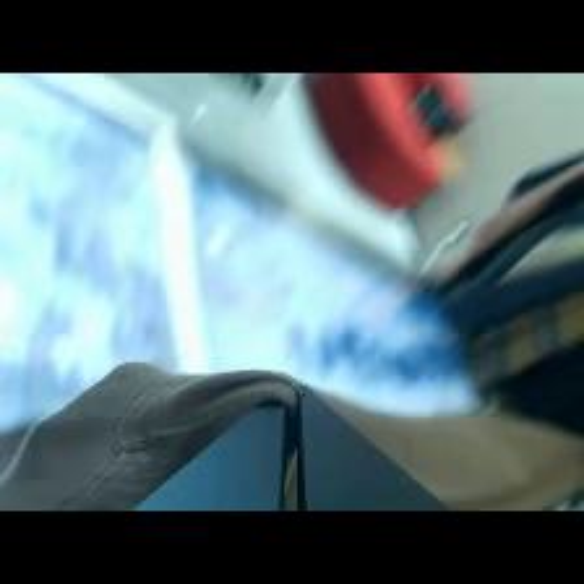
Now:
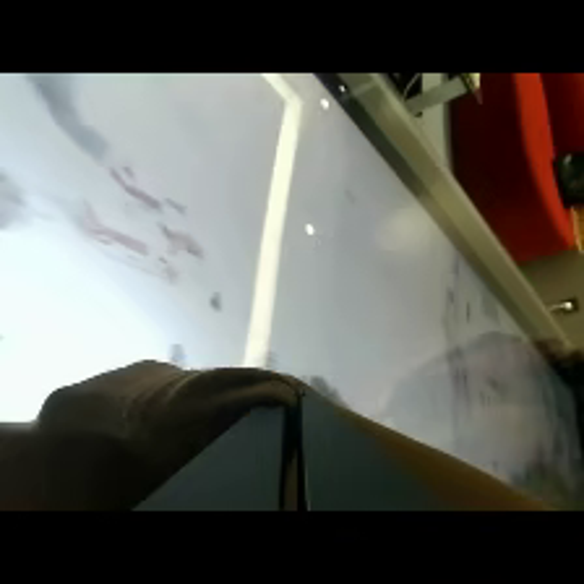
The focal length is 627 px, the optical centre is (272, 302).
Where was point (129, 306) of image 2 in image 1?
out of view
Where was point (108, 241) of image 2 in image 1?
out of view
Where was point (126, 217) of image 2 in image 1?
out of view
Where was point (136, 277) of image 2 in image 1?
out of view
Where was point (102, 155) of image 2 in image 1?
out of view
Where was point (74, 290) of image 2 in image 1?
out of view
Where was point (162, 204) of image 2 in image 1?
out of view
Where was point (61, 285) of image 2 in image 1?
out of view
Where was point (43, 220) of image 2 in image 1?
out of view
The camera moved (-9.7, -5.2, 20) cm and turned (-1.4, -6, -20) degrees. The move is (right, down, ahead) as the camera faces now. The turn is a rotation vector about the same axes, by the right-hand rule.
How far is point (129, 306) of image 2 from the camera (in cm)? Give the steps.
Match in image 1: out of view, so can't triangulate
Depth ≈ 35.7 cm
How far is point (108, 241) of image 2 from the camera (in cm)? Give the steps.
Match in image 1: out of view, so can't triangulate
Depth ≈ 36.0 cm
